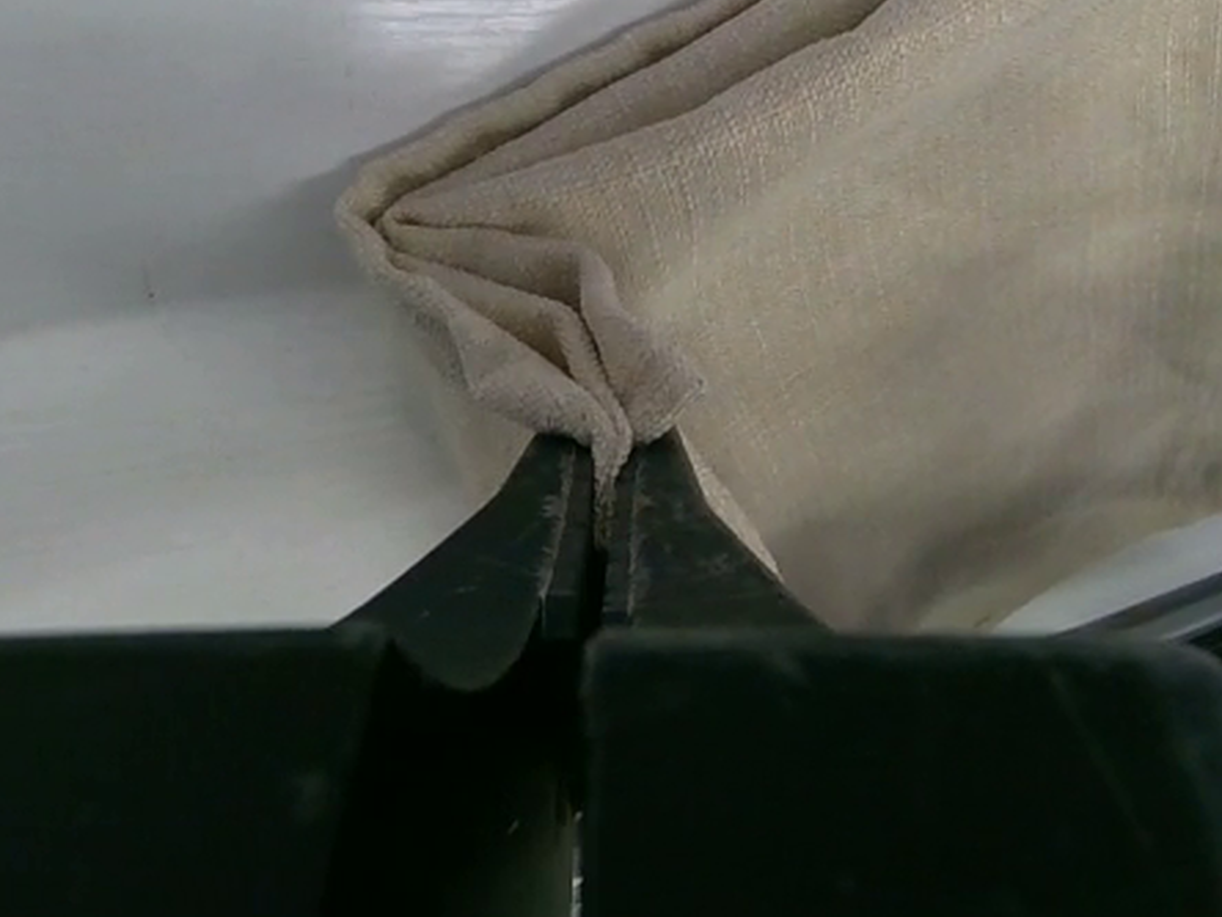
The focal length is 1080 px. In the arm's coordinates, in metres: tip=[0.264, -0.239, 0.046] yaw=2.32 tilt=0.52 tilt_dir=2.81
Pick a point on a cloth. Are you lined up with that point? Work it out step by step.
Cloth: at (904, 221)
Spot straight below the gripper: (513, 281)
Gap right in the picture: about 0.075 m
Gap up in the picture: about -0.006 m (measured in the arm's xy plane; from this camera angle, the point appears above the landing spot)
Picture right, in the arm's axes = (cos(yaw), sin(yaw)) = (cos(2.32), sin(2.32)) = (-0.681, 0.732)
Picture up, in the arm's axes = (-sin(yaw), cos(yaw)) = (-0.732, -0.681)
Move = gap right * picture right + gap up * picture up = 0.075 * (-0.681, 0.732) + (-0.006) * (-0.732, -0.681) = (-0.047, 0.059) m
New position = tip + move = (0.264, -0.239) + (-0.047, 0.059) = (0.217, -0.180) m
Distance to move = sqrt((-0.047)^2 + 0.059^2) = 0.075 m
Lined up (within 0.02 m)? 0.075 >= 0.02, so no
